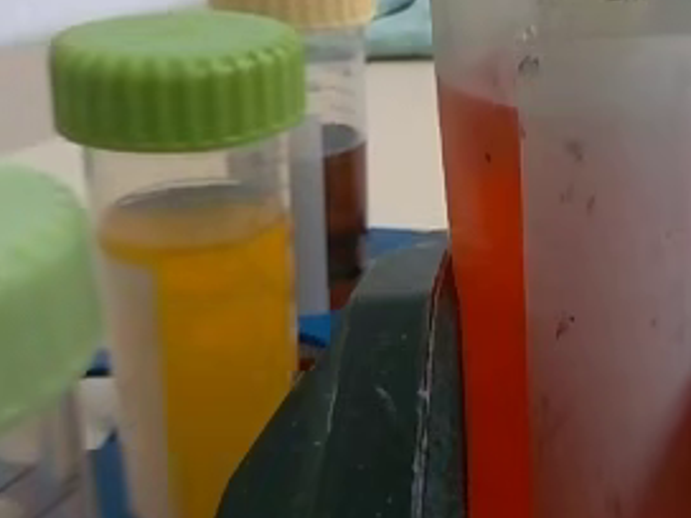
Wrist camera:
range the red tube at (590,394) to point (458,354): 1.2cm
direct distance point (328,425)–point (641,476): 2.7cm
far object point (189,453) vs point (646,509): Point (189,453)
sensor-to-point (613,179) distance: 7.4cm
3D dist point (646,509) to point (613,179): 2.8cm
